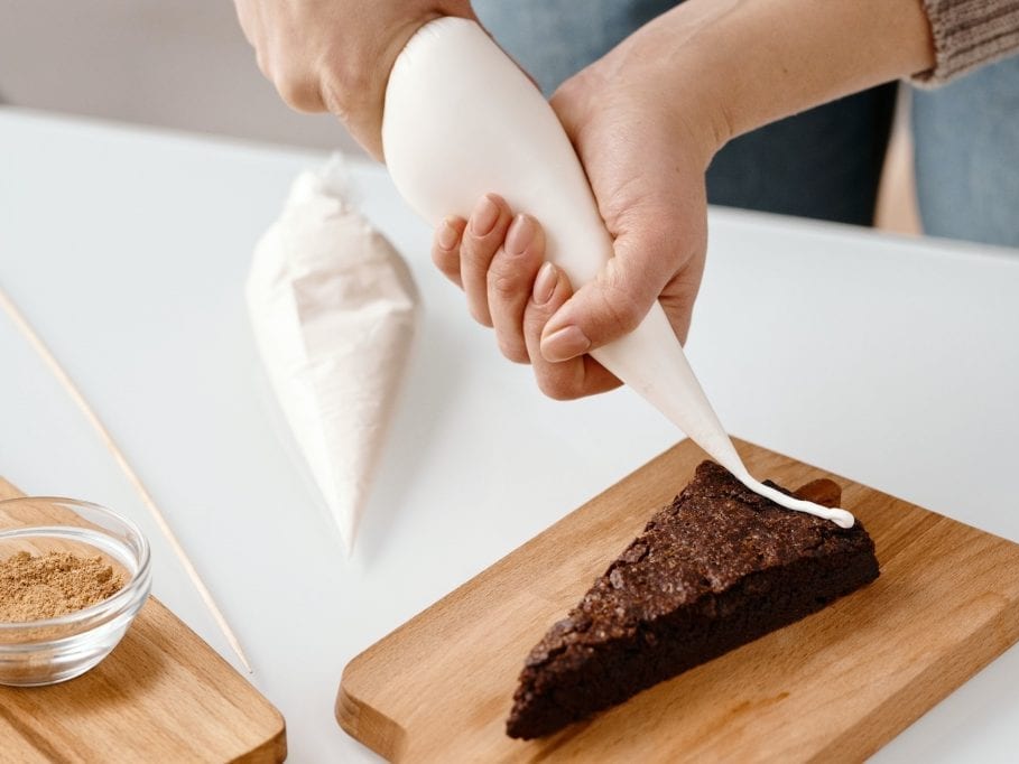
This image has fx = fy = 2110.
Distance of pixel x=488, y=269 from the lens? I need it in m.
about 0.721 m
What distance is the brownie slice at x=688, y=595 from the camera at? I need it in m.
about 0.653 m
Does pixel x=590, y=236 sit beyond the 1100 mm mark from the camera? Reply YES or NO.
NO
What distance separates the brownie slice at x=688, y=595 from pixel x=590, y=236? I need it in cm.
about 13.1 cm
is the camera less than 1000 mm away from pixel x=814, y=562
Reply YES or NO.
YES
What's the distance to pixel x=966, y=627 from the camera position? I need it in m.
about 0.660 m
